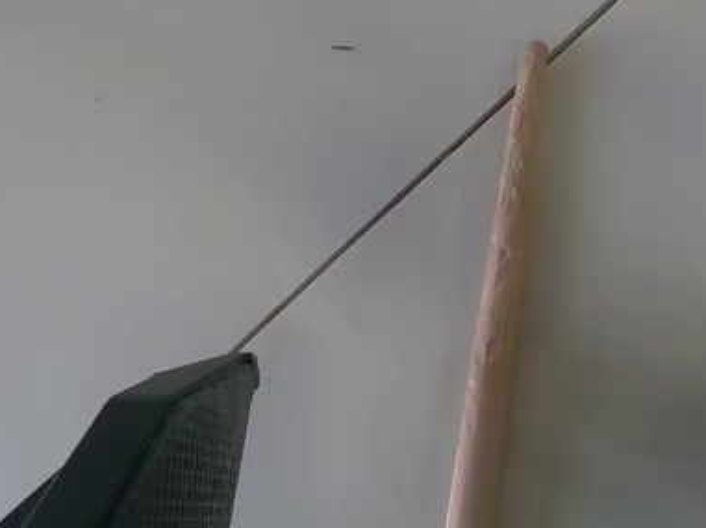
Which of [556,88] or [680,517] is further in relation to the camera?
[556,88]

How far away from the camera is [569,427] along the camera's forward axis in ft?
0.331

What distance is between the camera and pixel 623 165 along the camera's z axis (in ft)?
0.372

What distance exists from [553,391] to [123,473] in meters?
0.062

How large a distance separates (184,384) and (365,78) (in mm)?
75

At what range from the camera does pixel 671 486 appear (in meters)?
0.094

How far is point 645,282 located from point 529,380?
0.023m

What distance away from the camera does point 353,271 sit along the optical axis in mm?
122

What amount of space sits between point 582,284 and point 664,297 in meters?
0.012

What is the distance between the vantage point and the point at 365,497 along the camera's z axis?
104 mm

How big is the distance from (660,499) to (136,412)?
6.8cm

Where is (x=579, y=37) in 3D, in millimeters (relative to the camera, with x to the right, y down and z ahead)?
(39, -39, 127)

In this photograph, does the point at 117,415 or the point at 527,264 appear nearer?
the point at 117,415

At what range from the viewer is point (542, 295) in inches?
4.32

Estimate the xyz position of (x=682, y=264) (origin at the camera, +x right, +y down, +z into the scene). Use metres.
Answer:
(0.049, 0.000, 0.104)

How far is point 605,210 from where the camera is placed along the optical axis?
0.111m

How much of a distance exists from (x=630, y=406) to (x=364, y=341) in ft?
0.137

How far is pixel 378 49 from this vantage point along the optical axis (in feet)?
0.453

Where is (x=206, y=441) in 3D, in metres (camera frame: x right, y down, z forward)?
(-0.016, 0.020, 0.084)

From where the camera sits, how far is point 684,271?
0.104 metres

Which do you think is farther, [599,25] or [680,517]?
[599,25]
